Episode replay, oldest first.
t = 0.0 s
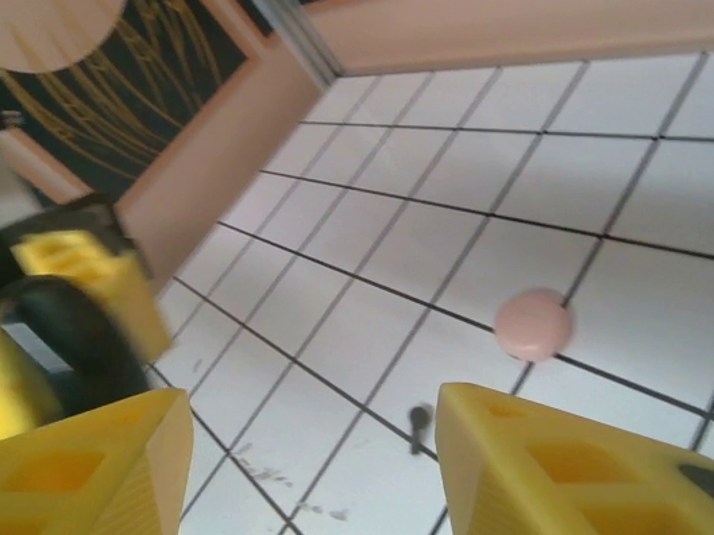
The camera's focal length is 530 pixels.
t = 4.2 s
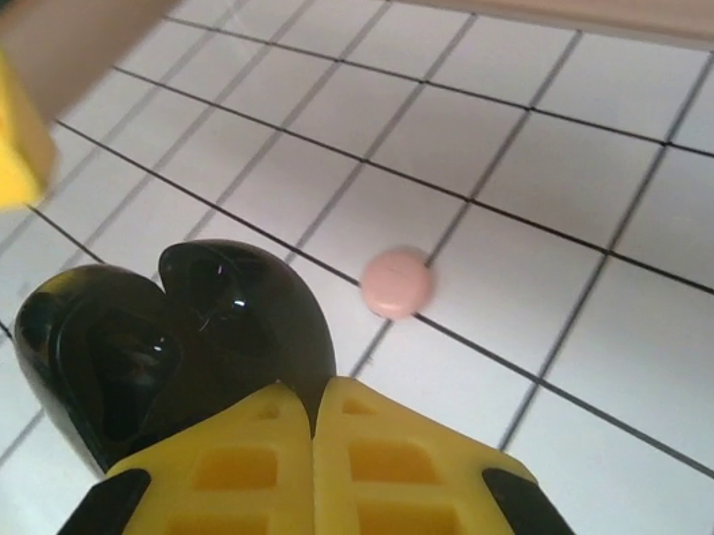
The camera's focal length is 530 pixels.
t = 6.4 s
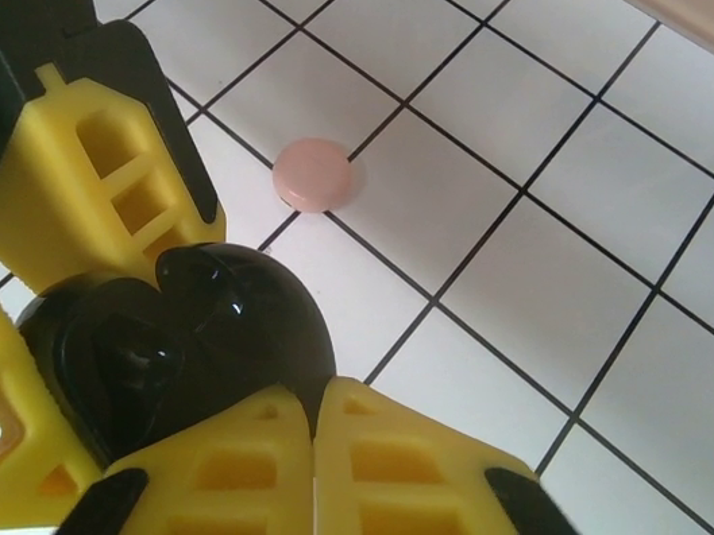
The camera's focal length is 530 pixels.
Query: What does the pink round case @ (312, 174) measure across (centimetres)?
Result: 4.9
